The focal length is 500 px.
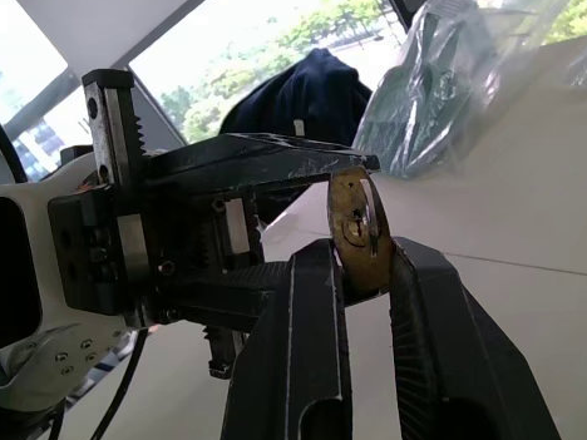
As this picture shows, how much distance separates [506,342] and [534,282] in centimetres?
28.2

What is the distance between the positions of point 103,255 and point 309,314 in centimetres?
8.6

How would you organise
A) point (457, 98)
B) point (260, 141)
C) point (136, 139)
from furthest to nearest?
point (457, 98) > point (136, 139) > point (260, 141)

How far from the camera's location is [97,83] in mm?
150

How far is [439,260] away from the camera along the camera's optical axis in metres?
0.08

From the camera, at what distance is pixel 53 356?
20.5 cm

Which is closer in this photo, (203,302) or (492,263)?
(203,302)

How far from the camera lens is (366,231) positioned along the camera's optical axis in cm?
9.6

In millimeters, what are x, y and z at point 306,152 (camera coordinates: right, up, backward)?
(3, 14, -102)

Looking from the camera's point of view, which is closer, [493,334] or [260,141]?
[493,334]

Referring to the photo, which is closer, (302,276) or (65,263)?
(302,276)

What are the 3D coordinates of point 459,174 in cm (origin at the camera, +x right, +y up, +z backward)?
(17.2, 4.7, -50.5)

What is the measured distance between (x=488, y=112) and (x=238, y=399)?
57.5 cm

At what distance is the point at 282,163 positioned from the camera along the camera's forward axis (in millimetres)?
107

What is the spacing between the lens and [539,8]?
0.47 m

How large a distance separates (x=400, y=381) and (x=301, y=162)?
50mm

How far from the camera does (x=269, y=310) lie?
74mm

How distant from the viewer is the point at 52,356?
0.20m

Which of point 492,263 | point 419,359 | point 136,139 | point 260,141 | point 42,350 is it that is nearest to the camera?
point 419,359

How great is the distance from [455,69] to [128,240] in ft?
1.47

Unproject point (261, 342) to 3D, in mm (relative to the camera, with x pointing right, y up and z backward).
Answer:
(-4, -17, -68)

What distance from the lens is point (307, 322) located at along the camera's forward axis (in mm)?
69

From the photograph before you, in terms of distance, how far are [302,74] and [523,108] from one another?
0.50m
